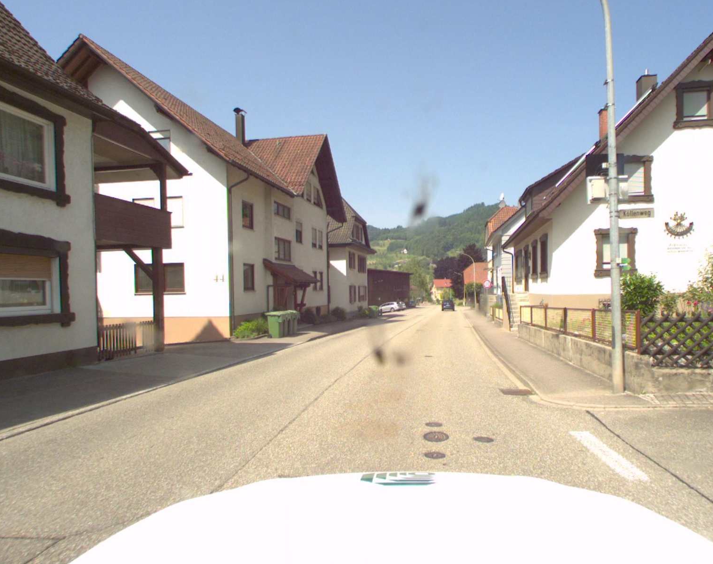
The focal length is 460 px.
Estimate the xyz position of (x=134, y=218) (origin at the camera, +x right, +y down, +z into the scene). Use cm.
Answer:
(-574, -160, 1256)

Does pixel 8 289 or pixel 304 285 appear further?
pixel 304 285

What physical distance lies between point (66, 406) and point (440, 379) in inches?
247

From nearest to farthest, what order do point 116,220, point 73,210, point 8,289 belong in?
point 8,289, point 73,210, point 116,220

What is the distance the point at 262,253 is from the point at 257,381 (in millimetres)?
14464

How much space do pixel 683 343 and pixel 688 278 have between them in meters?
10.9

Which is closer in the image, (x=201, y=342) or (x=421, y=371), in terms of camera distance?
(x=421, y=371)

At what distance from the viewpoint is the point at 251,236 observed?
22032 mm

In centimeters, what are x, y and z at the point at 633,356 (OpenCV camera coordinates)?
(424, 113, 663)

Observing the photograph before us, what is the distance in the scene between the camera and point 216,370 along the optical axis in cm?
1134

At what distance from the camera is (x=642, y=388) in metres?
6.56

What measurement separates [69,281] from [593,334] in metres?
11.2

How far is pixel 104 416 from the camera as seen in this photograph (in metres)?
6.79

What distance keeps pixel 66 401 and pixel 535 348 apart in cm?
1130

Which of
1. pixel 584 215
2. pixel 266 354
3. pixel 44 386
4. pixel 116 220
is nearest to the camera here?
pixel 44 386

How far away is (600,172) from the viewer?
7.09 meters

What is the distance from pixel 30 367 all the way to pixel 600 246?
16.4 metres

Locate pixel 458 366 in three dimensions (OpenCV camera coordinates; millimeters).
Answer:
(2450, 1967, 10554)

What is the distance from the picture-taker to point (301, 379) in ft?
30.2

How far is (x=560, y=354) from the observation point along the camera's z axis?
1090 cm

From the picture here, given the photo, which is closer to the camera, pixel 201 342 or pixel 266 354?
pixel 266 354

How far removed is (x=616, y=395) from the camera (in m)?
6.61

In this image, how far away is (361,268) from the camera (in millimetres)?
45990
